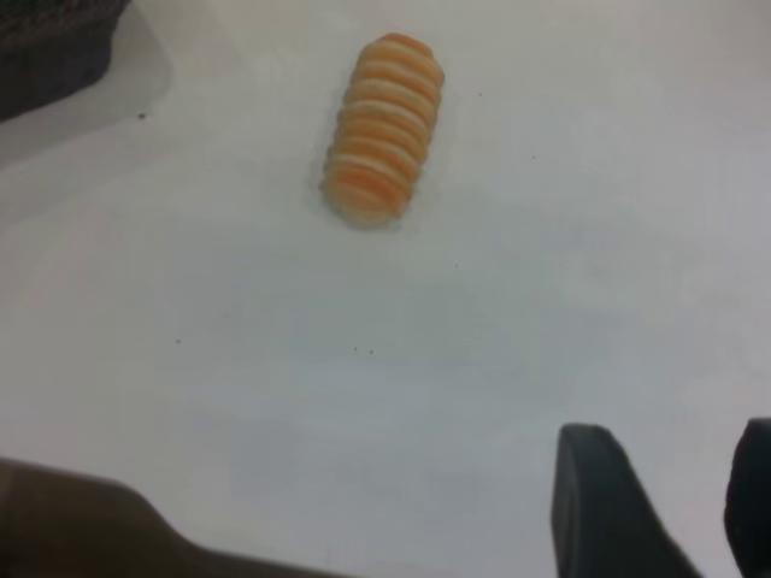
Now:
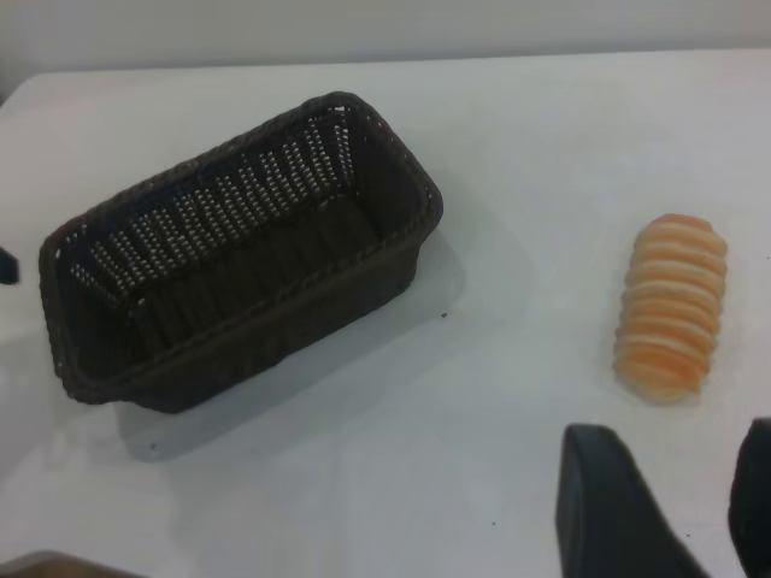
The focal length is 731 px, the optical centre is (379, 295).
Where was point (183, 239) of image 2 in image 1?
out of view
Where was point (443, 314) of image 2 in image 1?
[141, 115]
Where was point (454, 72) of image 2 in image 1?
out of view
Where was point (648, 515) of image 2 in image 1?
on the gripper
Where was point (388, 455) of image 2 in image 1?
[63, 270]
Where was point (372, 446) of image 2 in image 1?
[43, 258]
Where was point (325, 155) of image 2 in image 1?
out of view
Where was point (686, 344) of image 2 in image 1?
[393, 169]
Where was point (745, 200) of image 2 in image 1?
[466, 33]
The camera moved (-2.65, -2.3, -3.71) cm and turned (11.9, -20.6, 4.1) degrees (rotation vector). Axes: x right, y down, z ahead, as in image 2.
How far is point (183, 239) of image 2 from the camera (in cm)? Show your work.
Match in image 1: out of view, so can't triangulate
Depth ≈ 61.6 cm
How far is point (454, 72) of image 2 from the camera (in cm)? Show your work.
Match in image 1: out of view, so can't triangulate
Depth ≈ 76.4 cm
